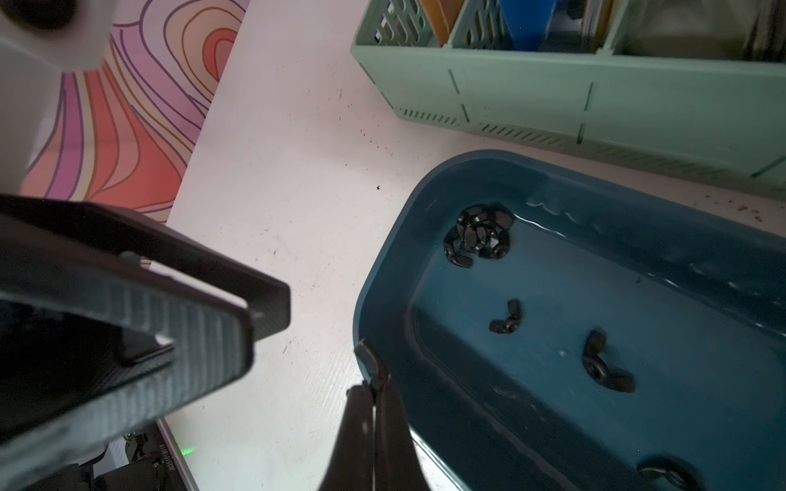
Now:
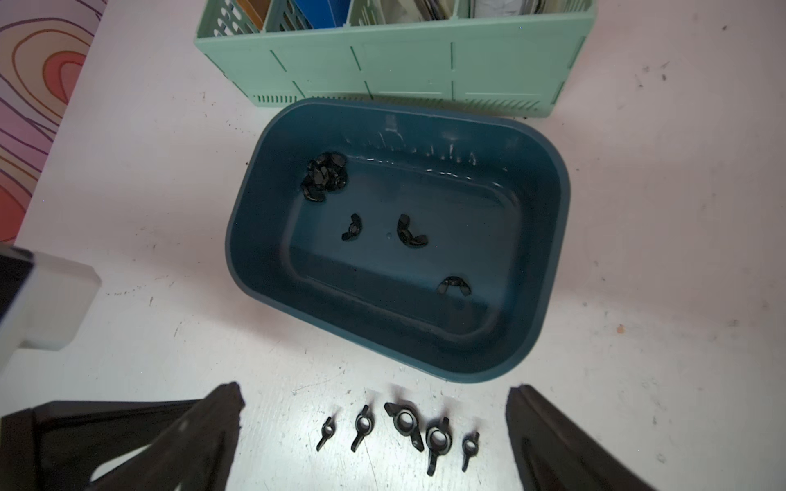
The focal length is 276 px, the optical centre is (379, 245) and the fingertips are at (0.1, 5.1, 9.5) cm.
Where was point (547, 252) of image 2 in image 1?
out of view
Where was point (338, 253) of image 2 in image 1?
[480, 343]
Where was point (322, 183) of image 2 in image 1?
[475, 247]
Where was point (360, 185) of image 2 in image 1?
[530, 262]
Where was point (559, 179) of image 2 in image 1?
out of view
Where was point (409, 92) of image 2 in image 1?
[657, 149]
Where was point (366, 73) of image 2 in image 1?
[594, 115]
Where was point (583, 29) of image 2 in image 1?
out of view
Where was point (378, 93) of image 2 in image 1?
[596, 140]
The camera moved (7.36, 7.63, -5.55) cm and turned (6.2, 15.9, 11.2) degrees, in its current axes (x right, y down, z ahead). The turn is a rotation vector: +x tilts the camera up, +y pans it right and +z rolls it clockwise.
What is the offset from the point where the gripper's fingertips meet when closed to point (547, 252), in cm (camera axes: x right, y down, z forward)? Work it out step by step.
Same point in image 1: out of view, so can't triangulate
Depth by eye: about 17.1 cm
Right of the camera = (x - centre x) * depth / focal length = (547 - 379) * 17.1 / 276 = 10.4 cm
Down from the camera = (y - centre y) * depth / focal length = (252 - 245) * 17.1 / 276 = 0.4 cm
Offset = (right, down, depth) - fingertips = (10.4, 0.4, 17.1) - (0.1, 5.1, 9.5) = (10.3, -4.7, 7.6) cm
Between the fingers? no
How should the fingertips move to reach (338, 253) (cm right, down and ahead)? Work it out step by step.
Same point in image 1: (480, 343)
Lens distortion: small
With the camera's turn undone = (480, 343) rotated by (-6.2, -15.9, -11.2) degrees = (421, 356)
Disparity in y = 356 - 253 = 103 px
Pixels from centre = 356 - 245 = 111 px
Depth = (focal length * move down - pixels from centre * move ahead) / disparity = (276 * 7.63 - 111 * (-5.55)) / 103 = (2105.88 - (-616.05)) / 103 = 2721.93 / 103 = 26.4 cm
Right of the camera = (x - centre x) * depth / focal length = (338 - 379) * 26.4 / 276 = -3.9 cm
Down from the camera = (y - centre y) * depth / focal length = (253 - 245) * 26.4 / 276 = 0.8 cm
Offset = (right, down, depth) - fingertips = (-3.9, 0.8, 26.4) - (0.1, 5.1, 9.5) = (-4.0, -4.3, 16.9) cm
Between the fingers? no
